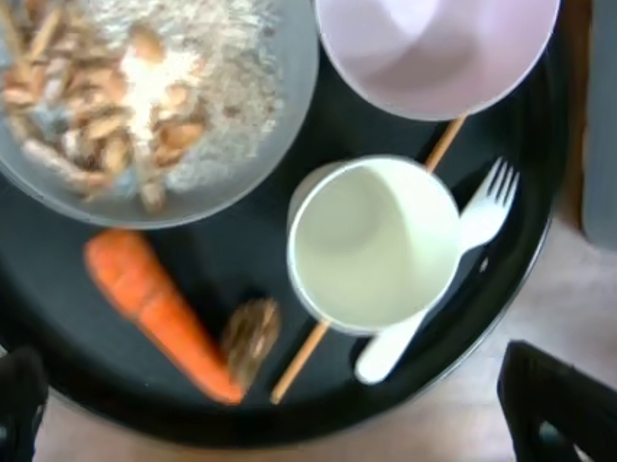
How far are the pincers' tips from the large round black tray @ x=7, y=283?
Answer: 235 millimeters.
